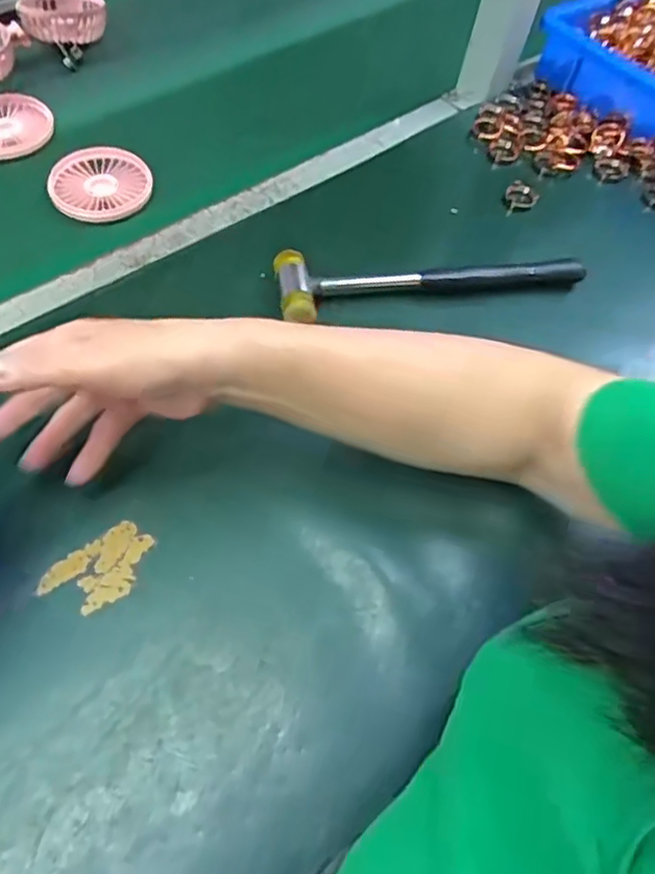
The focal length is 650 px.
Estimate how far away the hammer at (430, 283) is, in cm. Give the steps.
Opposite edges: (275, 277), (583, 277)
Real span across the line of sight: about 24.2 cm
Span in the image = 583 - 275 = 308 px
Depth = focal length * real span / span in the image = 650 * 24.2 / 308 = 51.1 cm
